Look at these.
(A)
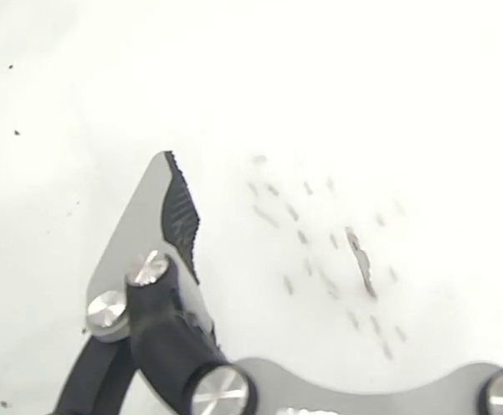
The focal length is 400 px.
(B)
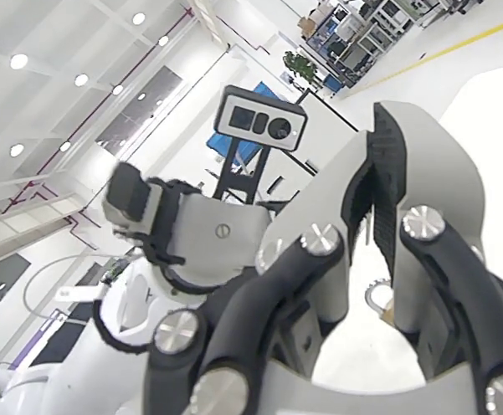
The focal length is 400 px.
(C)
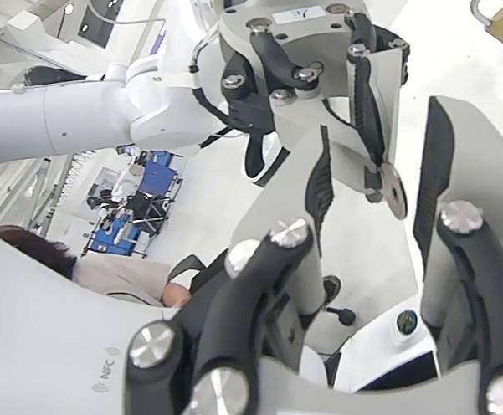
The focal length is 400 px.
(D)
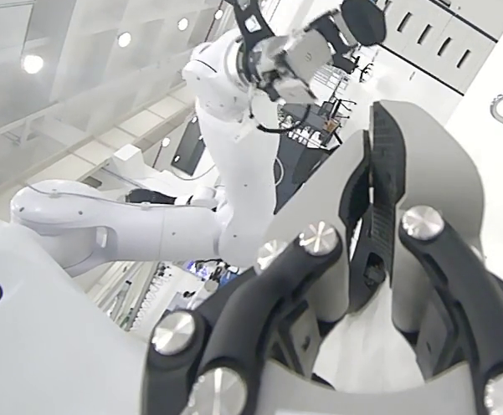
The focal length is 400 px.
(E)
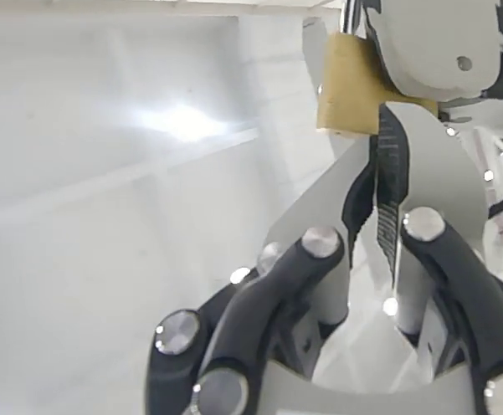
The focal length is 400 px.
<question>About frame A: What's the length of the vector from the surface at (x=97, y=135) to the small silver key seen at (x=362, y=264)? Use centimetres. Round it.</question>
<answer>Just about 16 centimetres.</answer>
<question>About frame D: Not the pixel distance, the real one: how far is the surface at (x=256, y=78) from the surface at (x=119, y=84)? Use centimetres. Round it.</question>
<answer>I'd say 589 centimetres.</answer>
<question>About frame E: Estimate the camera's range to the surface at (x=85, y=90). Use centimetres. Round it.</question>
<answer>Roughly 311 centimetres.</answer>
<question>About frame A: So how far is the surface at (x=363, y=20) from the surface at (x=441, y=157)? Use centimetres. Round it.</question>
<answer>They're about 12 centimetres apart.</answer>
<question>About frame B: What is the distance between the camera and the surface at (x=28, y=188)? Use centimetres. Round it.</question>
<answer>Depth: 694 centimetres.</answer>
